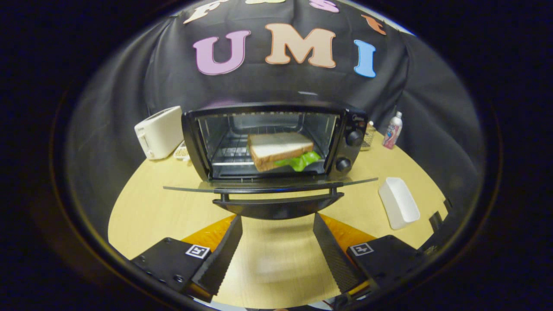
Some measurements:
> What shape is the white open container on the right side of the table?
Rectangular with rounded corners
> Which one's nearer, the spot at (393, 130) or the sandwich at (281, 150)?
sandwich
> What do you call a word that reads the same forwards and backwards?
It is called a palindrome.
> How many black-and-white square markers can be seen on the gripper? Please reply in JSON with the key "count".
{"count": 2}
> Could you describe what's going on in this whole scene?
A fisheye view shows a gripper facing an open black oven with a sandwich and some green lettuce inside. The oven sits on a light wooden table with a few other items around it, including a white container and a pink and white bottle. Behind it hangs a dark cloth decorated with large colourful letters.
